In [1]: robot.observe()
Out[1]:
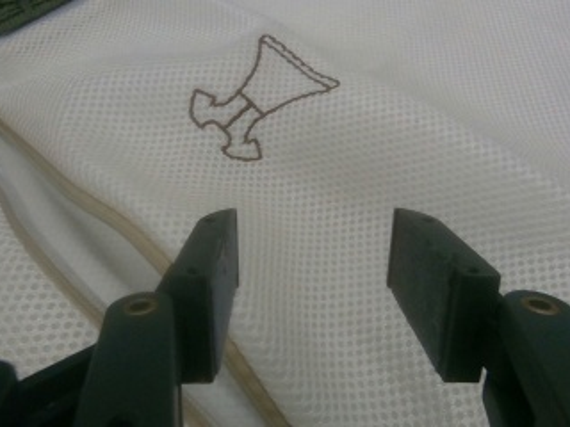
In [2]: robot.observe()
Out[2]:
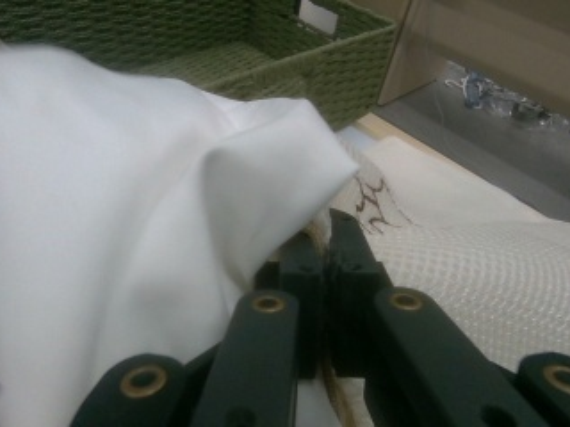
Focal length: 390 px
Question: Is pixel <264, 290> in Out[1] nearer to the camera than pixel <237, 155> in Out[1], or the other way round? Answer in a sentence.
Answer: That would be pixel <264, 290> in Out[1].

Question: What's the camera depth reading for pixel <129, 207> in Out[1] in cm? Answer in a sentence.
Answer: It's roughly 17.1 cm from the lens.

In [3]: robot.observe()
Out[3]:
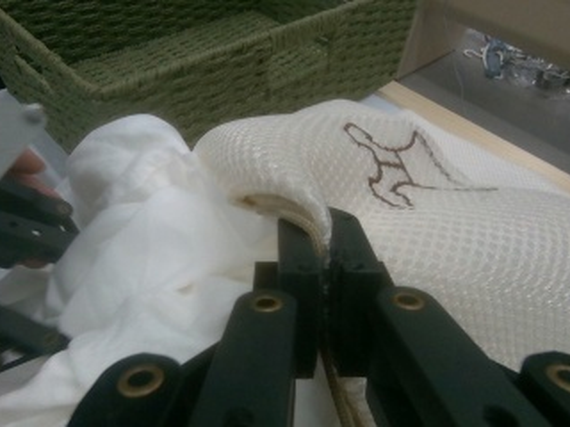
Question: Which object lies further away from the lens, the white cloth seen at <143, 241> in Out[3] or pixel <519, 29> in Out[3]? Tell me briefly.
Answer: Pixel <519, 29> in Out[3].

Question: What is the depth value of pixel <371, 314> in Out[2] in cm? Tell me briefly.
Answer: Roughly 6.9 cm.

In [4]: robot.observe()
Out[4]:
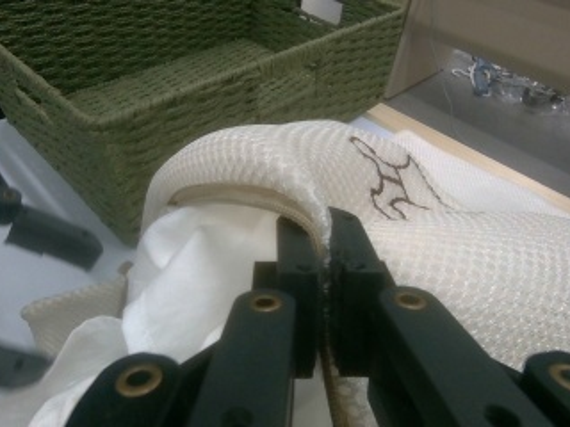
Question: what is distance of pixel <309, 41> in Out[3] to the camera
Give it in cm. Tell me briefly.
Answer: Approximately 33.1 cm.

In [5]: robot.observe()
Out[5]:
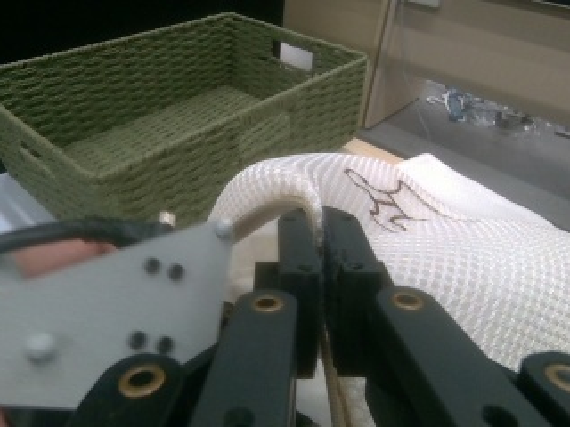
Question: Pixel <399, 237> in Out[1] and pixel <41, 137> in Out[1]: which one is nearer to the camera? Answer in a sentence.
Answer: I'd say pixel <399, 237> in Out[1].

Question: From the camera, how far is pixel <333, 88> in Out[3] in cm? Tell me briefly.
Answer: Somewhere near 40.2 cm.

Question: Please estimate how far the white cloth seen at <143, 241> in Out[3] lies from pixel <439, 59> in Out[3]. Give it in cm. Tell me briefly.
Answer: Roughly 211.9 cm.

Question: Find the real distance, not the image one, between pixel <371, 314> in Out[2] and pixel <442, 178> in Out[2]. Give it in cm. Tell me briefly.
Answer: Around 40.7 cm.

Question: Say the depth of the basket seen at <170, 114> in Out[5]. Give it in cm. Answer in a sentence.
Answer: The basket seen at <170, 114> in Out[5] sits about 56.8 cm away.

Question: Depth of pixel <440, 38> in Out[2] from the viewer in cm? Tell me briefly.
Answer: Somewhere near 154.9 cm.

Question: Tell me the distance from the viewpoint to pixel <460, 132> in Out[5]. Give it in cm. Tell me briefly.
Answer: Roughly 191.4 cm from the viewpoint.

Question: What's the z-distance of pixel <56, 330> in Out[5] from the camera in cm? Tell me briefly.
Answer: About 8.9 cm from the camera.

